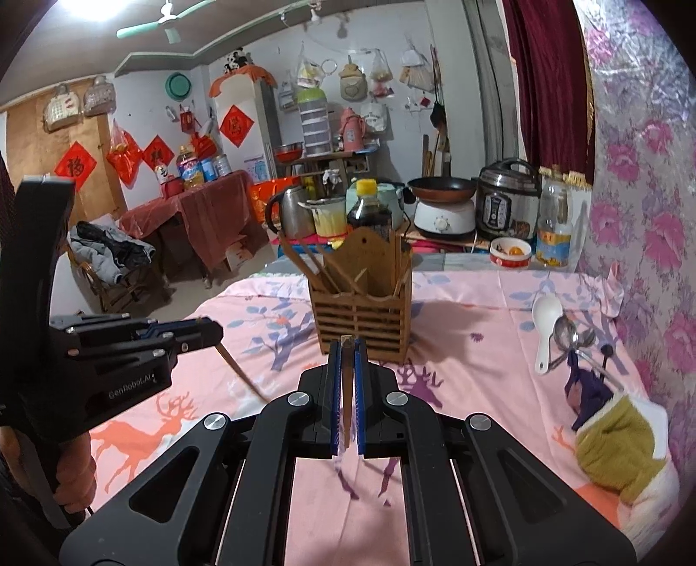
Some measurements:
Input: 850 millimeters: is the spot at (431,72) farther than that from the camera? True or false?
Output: True.
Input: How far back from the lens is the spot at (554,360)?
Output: 320 millimeters.
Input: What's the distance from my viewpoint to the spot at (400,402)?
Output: 75 millimeters.
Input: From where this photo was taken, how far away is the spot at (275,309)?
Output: 592 millimeters.
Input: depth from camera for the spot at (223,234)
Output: 1861 millimeters.
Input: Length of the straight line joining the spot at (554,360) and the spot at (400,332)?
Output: 267 millimeters.
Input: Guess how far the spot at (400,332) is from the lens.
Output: 375 millimeters.
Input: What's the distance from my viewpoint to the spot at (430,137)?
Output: 2045 millimeters.
